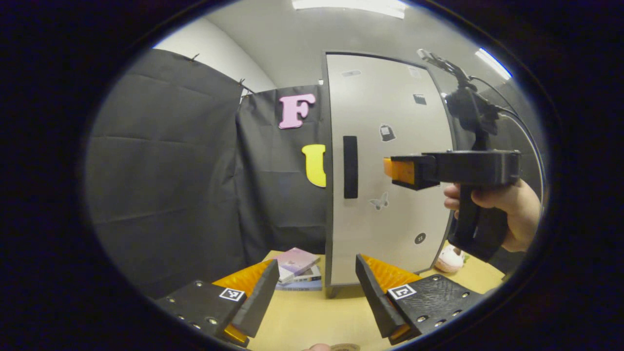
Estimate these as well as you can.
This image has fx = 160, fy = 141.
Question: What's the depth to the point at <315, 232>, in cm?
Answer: roughly 98 cm

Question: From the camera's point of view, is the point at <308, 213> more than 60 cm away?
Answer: yes

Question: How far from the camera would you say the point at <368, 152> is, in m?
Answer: roughly 0.35 m

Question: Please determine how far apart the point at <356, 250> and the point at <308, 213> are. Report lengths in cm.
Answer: roughly 65 cm

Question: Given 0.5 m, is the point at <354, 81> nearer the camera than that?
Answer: yes

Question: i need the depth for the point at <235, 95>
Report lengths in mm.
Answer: roughly 1058 mm

